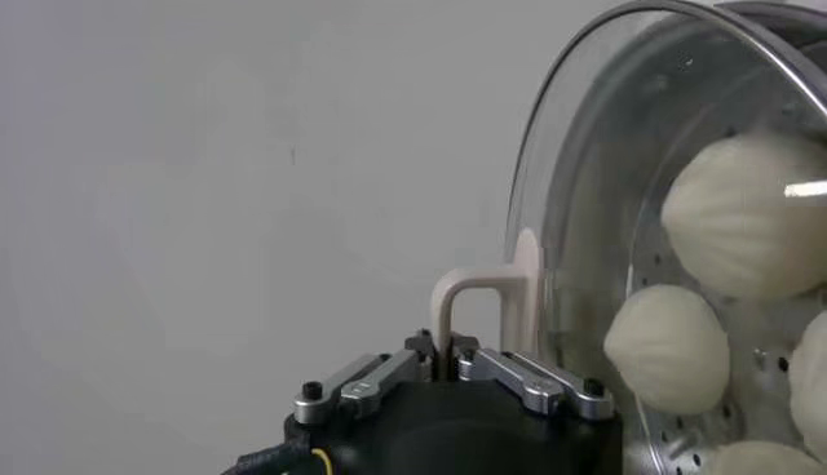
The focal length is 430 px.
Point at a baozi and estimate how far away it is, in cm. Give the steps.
Location: (664, 345)
Edges: (625, 382), (716, 321)
Apparent size = √((716 − 625)² + (382 − 321)²) = 110 px
True size ≈ 6.3 cm
Depth = focal length × true size / apparent size = 430 × 6.3 / 110 = 24.6 cm
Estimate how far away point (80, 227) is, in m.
0.497
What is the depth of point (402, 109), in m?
0.485
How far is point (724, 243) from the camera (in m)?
0.183
